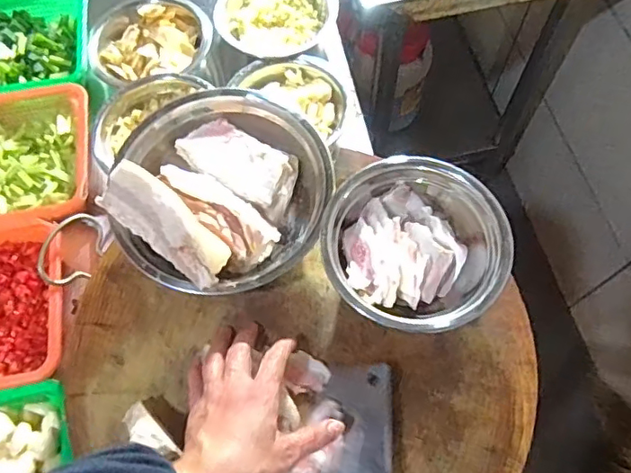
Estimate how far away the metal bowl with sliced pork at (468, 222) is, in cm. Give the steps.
Edge pixels: (321, 245), (513, 245)
Actual size ≈ 17.3 cm
Apparent size = 513 - 321 = 192 px
Focal length ≈ 550 px
Depth = focal length * actual size / apparent size = 550 * 17.3 / 192 = 49.6 cm
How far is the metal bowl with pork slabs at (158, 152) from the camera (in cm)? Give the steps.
Edge pixels: (116, 162), (332, 164)
Actual size ≈ 20.0 cm
Apparent size = sqrt((332 - 116)^2 + (164 - 162)^2) = 216 px
Depth = focal length * actual size / apparent size = 550 * 20.0 / 216 = 50.9 cm
